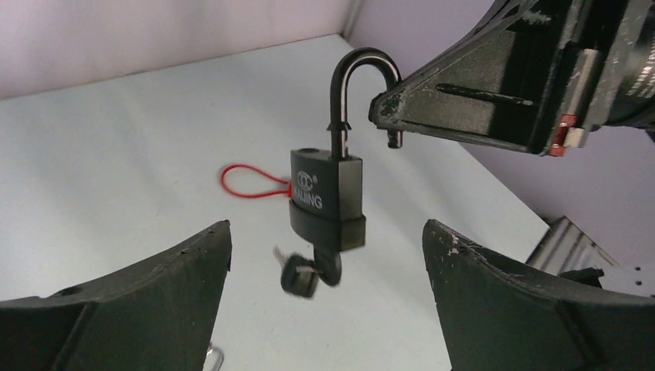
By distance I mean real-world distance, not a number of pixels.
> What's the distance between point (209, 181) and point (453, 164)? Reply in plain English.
Point (209, 181) and point (453, 164) are 50.9 centimeters apart.
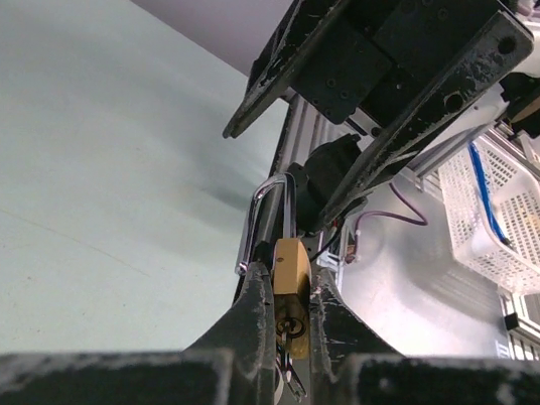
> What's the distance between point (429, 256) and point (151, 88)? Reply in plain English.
Point (429, 256) and point (151, 88) are 53.5 centimeters apart.
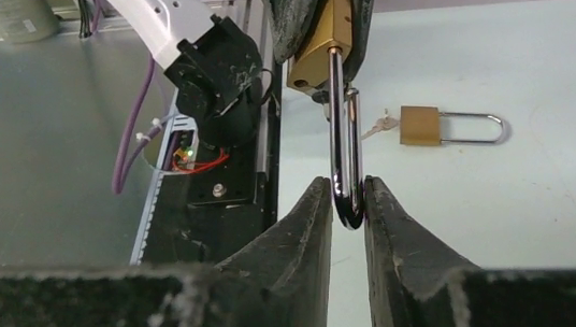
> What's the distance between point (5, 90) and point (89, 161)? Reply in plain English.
Point (5, 90) and point (89, 161) are 22.1 centimeters apart.
